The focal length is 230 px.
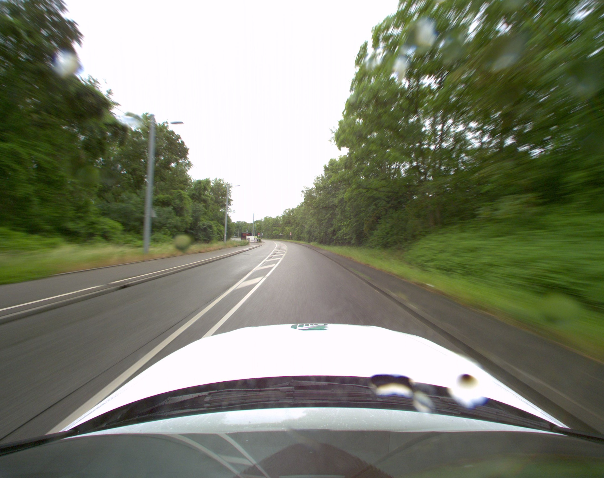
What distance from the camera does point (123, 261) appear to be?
1118 cm

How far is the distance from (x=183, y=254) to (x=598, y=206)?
69.2ft

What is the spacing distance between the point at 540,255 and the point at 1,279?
45.2 ft

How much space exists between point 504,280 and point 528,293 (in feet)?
3.25

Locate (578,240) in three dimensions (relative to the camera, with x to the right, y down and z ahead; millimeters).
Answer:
(6911, 65, 5727)

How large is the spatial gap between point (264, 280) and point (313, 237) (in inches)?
1745

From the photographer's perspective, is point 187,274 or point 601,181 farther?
point 187,274

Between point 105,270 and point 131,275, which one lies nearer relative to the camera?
point 131,275

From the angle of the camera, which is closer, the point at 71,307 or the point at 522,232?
the point at 71,307

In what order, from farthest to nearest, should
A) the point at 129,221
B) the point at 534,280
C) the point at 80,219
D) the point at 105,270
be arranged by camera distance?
the point at 129,221 → the point at 80,219 → the point at 105,270 → the point at 534,280

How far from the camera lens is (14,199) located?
13.8m

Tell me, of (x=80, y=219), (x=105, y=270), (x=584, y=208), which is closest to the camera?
(x=584, y=208)

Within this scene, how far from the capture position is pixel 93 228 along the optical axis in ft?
56.6

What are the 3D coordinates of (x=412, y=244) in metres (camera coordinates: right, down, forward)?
(6.69, 0.41, 14.28)

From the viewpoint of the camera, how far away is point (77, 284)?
6783 millimetres

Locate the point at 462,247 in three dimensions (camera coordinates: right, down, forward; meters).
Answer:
(5.38, 0.33, 7.76)

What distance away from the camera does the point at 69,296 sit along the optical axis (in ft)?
18.6

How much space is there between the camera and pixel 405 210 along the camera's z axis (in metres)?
20.4

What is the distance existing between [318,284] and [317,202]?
30.7m

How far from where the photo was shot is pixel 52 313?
4.79m

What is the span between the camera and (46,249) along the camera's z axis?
10489 mm

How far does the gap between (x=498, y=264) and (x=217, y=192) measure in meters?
57.7

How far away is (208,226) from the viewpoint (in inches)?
1175
